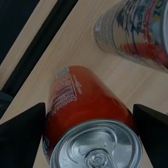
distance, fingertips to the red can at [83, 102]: 0.03 m
